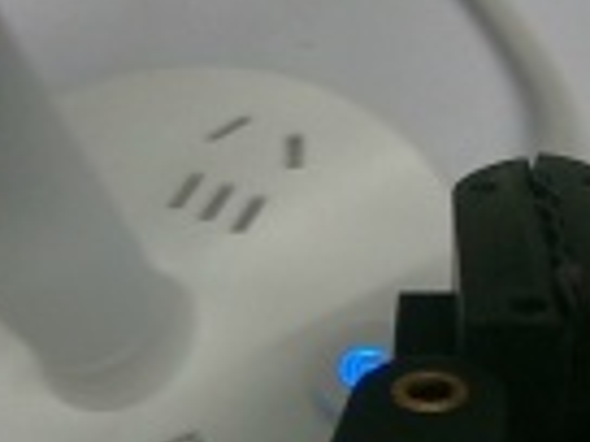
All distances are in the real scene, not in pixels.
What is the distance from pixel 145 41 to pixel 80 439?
11.5 cm

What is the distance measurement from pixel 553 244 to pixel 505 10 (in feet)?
0.45

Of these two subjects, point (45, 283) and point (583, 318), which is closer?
point (583, 318)

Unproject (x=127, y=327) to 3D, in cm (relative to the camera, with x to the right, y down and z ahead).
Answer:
(-2.2, 1.5, 13.6)

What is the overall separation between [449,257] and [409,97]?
66 millimetres

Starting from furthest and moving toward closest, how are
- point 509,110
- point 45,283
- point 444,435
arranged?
point 509,110 → point 45,283 → point 444,435

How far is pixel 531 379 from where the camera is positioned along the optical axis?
0.08 metres

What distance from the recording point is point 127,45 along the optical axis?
0.23 m

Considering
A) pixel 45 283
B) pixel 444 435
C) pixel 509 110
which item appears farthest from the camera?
pixel 509 110

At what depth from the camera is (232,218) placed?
160mm

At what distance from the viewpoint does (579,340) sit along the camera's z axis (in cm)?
7.5

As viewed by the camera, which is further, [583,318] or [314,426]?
[314,426]

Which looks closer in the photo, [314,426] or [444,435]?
[444,435]

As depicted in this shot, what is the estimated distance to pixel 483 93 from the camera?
0.20 metres

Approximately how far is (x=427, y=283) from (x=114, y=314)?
1.83 inches

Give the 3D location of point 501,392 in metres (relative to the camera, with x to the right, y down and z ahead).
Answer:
(0.016, 0.013, 0.070)

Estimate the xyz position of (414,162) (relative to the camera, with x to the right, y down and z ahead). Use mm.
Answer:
(21, -10, 159)

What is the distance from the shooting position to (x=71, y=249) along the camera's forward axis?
12.2cm

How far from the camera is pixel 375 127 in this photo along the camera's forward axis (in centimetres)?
16.5

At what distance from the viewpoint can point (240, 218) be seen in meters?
0.16

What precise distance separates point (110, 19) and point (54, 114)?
0.429ft

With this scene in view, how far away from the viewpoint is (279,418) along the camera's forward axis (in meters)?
0.14

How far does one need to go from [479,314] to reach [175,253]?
88mm
